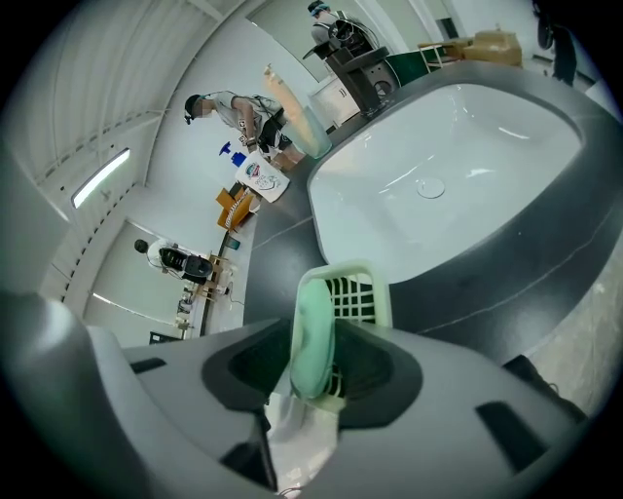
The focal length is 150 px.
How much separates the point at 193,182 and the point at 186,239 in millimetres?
1277

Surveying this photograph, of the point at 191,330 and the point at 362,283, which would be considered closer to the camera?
the point at 362,283

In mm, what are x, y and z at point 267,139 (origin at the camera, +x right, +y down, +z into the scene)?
(-428, -1021, 1194)

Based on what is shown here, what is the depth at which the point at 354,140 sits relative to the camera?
0.833 ft

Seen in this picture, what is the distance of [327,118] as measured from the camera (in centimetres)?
205.9

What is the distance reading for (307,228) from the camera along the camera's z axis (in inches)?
8.57

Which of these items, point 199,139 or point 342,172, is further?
point 199,139

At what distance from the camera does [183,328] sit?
81.73 inches

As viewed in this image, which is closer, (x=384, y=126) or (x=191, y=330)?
(x=384, y=126)

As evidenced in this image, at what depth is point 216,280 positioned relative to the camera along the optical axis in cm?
246.0

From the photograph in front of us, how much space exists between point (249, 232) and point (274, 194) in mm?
2521

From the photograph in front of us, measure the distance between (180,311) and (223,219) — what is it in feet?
6.99

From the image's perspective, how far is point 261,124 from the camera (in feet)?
3.44

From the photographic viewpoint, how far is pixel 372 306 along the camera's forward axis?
96 millimetres

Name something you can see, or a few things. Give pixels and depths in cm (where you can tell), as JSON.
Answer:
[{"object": "dark desk", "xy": [277, 249], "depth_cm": 24.7}, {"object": "soap dish", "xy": [362, 292], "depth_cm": 10.6}, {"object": "white basin", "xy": [438, 184]}]

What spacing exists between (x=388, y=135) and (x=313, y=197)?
200 mm

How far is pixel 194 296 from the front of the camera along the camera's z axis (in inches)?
93.34

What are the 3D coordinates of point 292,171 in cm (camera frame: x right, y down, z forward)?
(-5.2, -20.1, 36.3)
